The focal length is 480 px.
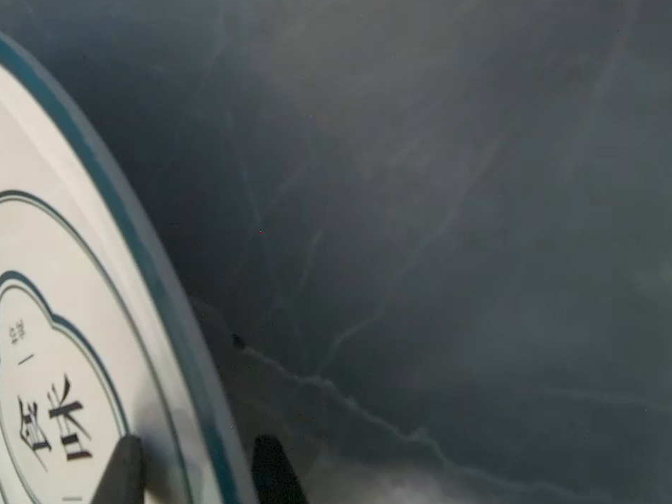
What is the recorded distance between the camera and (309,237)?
0.093 meters

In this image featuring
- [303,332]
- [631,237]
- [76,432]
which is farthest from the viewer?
[76,432]

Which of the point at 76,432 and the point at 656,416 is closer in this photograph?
the point at 656,416

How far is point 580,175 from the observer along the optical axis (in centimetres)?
7.8

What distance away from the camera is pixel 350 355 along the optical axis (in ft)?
0.320

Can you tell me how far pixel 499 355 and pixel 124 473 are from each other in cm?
6.4

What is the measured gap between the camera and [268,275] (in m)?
0.099

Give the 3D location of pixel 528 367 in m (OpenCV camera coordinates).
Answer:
(0.028, 0.016, 0.088)

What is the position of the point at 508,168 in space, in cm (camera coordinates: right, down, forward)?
(2.4, -1.2, 8.0)

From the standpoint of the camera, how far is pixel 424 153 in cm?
8.3

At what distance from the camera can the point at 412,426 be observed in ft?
0.321

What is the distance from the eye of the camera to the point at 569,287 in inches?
3.26

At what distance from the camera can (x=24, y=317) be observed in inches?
4.79

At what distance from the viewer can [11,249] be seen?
115 mm

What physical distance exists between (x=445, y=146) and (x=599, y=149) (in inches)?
0.76

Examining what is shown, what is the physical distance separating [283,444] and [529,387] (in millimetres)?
49

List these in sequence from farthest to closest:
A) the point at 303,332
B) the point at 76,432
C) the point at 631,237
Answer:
the point at 76,432, the point at 303,332, the point at 631,237

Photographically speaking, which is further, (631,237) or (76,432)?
(76,432)

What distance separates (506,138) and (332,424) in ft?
0.197

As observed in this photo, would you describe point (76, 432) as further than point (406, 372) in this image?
Yes

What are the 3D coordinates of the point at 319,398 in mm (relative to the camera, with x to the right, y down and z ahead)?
(-5, 27, 102)

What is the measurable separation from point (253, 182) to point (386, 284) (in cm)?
3.1
